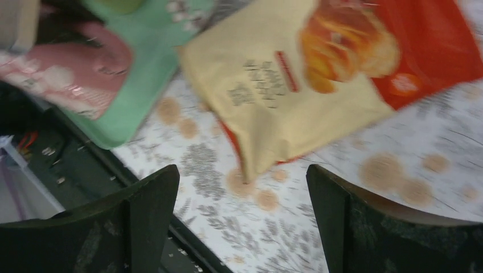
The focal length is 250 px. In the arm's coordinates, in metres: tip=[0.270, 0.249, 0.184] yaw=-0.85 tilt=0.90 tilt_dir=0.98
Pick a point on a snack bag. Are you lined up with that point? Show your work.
Snack bag: pixel (274, 91)
Going straight down, the gripper lands at: (284, 151)
Error right in the image ≈ -0.008 m
Error up in the image ≈ 0.071 m
Image right, in the arm's axes = (cos(yaw), sin(yaw)) = (cos(-0.85), sin(-0.85)) = (0.660, -0.751)
Image up, in the arm's axes = (-sin(yaw), cos(yaw)) = (0.751, 0.660)
Move = error right · image right + error up · image up = -0.008 · (0.660, -0.751) + 0.071 · (0.751, 0.660) = (0.048, 0.053) m
Target = tip + move = (0.270, 0.249) + (0.048, 0.053) = (0.318, 0.302) m
Distance to move = √(0.048² + 0.053²) = 0.072 m
Lined up (within 0.02 m)? 0.072 ≥ 0.02, so no
